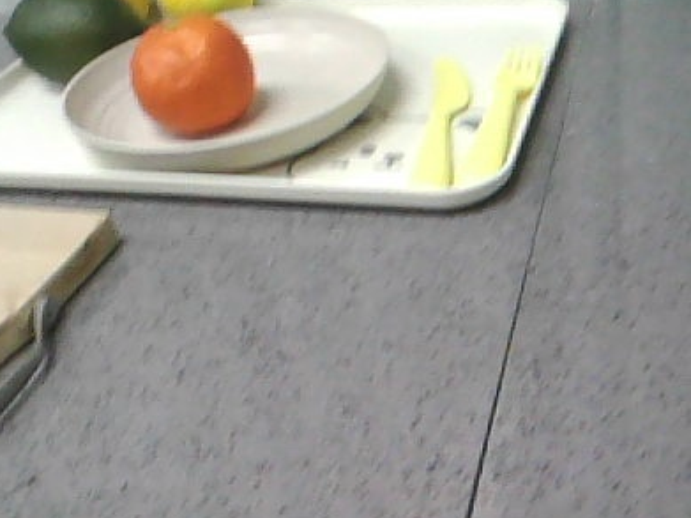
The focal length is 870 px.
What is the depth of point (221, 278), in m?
0.415
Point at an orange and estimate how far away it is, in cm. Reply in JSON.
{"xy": [193, 69], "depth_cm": 48.4}
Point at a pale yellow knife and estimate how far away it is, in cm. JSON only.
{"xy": [433, 170], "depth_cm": 46.0}
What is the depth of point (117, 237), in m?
0.447
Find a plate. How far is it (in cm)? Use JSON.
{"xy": [318, 59], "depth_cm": 60.1}
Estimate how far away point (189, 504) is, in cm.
30.7
